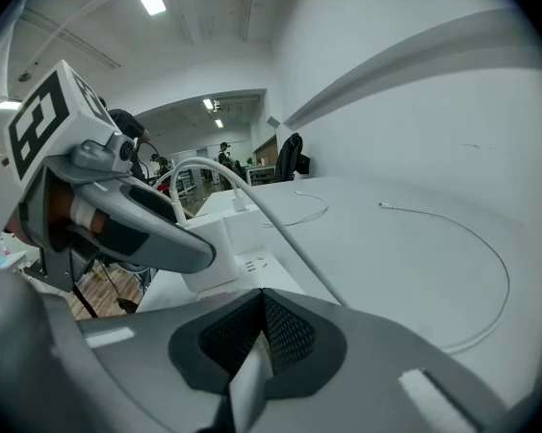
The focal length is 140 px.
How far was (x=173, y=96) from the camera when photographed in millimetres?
1715

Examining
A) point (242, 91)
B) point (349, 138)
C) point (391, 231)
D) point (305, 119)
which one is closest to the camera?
point (391, 231)

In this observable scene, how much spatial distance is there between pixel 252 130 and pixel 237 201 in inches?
213.12

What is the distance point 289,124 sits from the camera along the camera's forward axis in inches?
88.33

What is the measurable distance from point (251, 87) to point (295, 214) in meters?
2.73

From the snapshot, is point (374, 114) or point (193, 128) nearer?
point (374, 114)

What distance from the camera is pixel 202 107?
389.0cm

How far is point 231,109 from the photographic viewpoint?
431.1cm

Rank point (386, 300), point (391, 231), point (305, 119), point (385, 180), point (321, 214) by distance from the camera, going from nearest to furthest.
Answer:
point (386, 300), point (391, 231), point (321, 214), point (385, 180), point (305, 119)

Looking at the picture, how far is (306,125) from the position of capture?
1800mm

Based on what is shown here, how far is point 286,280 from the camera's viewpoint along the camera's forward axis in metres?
0.13

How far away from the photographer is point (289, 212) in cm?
38.4

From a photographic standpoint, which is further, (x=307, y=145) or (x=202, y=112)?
(x=202, y=112)

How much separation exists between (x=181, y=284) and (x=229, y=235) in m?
0.09

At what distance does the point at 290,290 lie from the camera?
124 mm

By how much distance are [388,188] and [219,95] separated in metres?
2.83

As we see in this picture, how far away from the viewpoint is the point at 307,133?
1.84 m

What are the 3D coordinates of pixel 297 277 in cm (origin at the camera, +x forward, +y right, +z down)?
(17.1, 3.4, 7.7)

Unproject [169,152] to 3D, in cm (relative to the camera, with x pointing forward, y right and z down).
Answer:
(438.3, -369.0, -236.7)

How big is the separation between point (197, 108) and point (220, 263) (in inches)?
229.77

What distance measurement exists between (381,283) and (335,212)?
23.5 cm

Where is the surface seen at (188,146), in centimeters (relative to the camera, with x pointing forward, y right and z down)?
(447.2, -296.6, -253.0)

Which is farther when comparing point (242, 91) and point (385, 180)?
point (242, 91)
